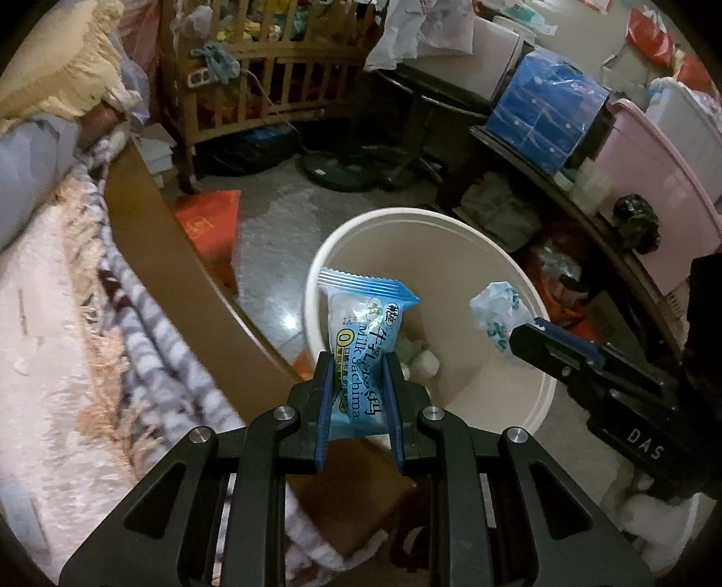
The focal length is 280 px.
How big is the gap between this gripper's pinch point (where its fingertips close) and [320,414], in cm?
5.1

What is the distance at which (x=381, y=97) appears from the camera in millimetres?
1093

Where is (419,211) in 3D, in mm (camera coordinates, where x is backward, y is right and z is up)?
(-299, 70, 94)

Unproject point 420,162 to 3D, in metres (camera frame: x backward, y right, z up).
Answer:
(-1.142, 0.286, 0.604)

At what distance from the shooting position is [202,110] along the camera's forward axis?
0.65 meters

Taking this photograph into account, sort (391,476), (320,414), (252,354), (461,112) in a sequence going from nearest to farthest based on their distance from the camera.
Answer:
(320,414) → (391,476) → (252,354) → (461,112)

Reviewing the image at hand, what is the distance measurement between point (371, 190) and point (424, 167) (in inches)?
11.65

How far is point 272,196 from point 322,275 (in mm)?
920

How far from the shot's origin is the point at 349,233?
25.3 centimetres

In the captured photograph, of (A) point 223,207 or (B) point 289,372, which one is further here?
(A) point 223,207

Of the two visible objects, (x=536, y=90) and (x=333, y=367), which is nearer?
(x=333, y=367)

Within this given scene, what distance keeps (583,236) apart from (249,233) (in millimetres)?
1130

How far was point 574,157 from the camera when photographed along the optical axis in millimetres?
592

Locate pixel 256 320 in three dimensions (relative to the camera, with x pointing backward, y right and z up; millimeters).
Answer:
(-678, -257, -66)

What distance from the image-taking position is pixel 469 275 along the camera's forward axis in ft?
1.11

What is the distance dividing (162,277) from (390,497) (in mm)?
231

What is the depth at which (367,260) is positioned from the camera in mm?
309

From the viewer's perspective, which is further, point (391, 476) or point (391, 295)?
point (391, 476)

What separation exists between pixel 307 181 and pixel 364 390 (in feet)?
3.48

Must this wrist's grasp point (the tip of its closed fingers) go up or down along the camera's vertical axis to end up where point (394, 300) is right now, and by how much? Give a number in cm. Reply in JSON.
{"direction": "up", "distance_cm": 3.3}

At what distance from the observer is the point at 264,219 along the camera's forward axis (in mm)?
866

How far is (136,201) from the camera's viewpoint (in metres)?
0.22

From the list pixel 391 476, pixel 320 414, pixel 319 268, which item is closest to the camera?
pixel 320 414

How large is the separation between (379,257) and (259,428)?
0.886 feet

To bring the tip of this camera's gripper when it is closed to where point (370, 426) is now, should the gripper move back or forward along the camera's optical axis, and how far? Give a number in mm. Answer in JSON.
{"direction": "back", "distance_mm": 23}

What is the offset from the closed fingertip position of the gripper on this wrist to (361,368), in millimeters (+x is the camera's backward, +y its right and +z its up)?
(22, 2, 5)

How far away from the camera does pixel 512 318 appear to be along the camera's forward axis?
0.14 m
